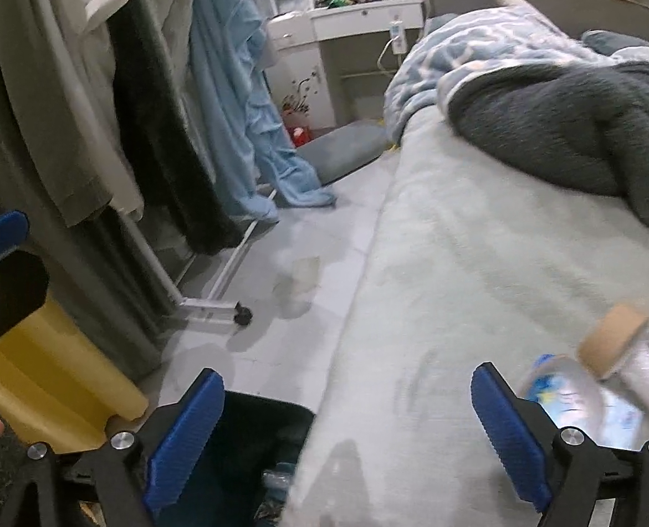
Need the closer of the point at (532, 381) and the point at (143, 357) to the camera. the point at (532, 381)
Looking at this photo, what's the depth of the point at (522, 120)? ~0.295m
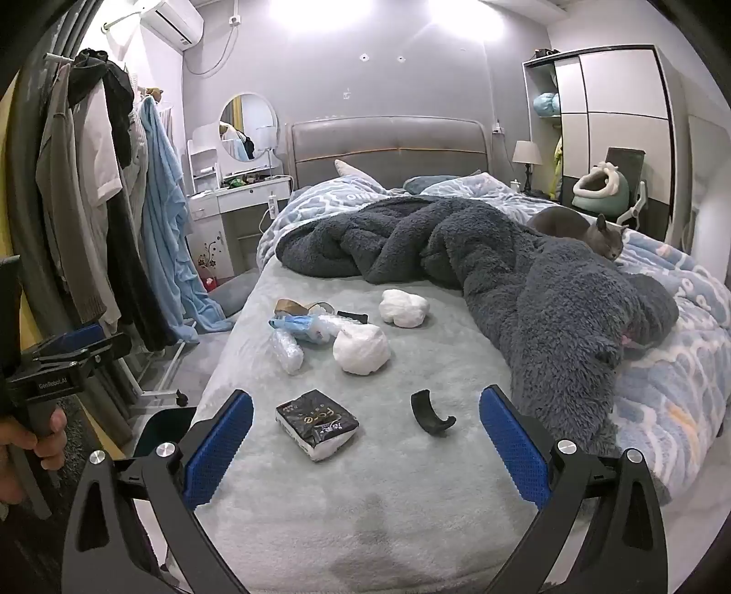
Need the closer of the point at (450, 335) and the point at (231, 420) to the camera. the point at (231, 420)
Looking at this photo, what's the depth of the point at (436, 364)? ~0.328m
